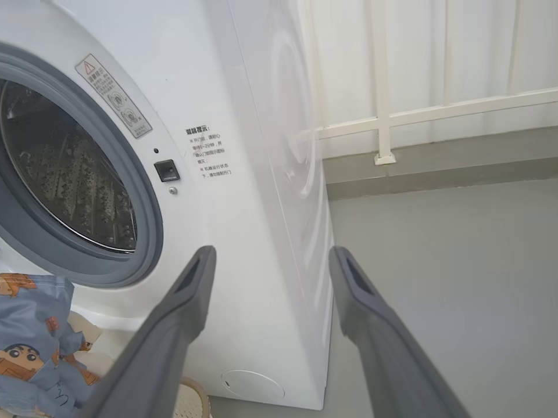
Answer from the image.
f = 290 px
Operator: Which is more close to camera, point x=503, y=267 or point x=548, y=212?
Robot: Point x=503, y=267
Operator: I'm trying to figure out how much farther back point x=392, y=278 is than point x=290, y=61. Any idea? Give it in cm.
Robot: 25.1 centimeters
Operator: Which one is less deep in the scene, point x=374, y=206 or point x=441, y=249?
Robot: Point x=441, y=249
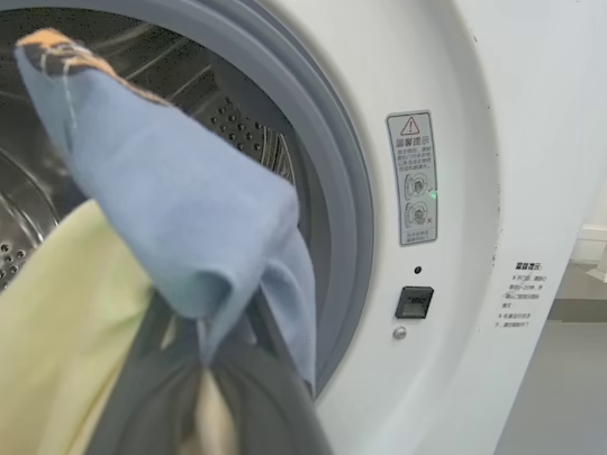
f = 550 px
Operator: Which is more close to camera, point x=547, y=52 or point x=422, y=435?
Robot: Point x=547, y=52
Operator: Which one is less deep in the scene, point x=416, y=292 or point x=540, y=429?
Robot: Point x=416, y=292
